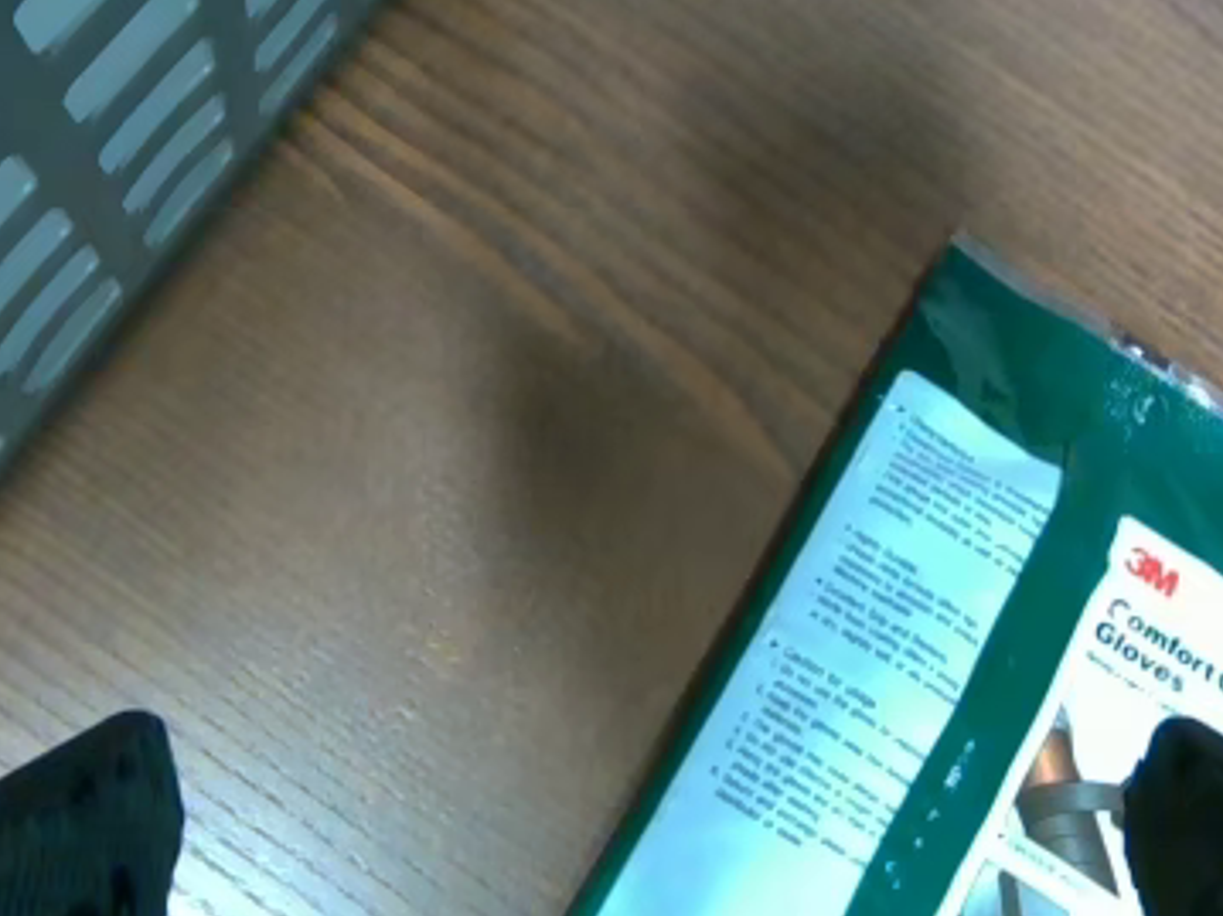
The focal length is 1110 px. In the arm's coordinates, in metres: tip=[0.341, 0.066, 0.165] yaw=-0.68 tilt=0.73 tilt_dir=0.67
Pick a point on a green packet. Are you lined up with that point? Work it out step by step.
Green packet: pixel (1054, 573)
Going straight down, the gripper lands at: (497, 706)
Error right in the image ≈ 0.138 m
Error up in the image ≈ 0.033 m
Image right, in the arm's axes = (cos(yaw), sin(yaw)) = (cos(-0.68), sin(-0.68)) = (0.778, -0.629)
Image up, in the arm's axes = (-sin(yaw), cos(yaw)) = (0.629, 0.778)
Move = error right × image right + error up × image up = 0.138 × (0.778, -0.629) + 0.033 × (0.629, 0.778) = (0.128, -0.061) m
New position = tip + move = (0.341, 0.066) + (0.128, -0.061) = (0.469, 0.005) m
Distance to move = √(0.128² + (-0.061)²) = 0.142 m
Lined up (within 0.02 m)? 0.142 ≥ 0.02, so no
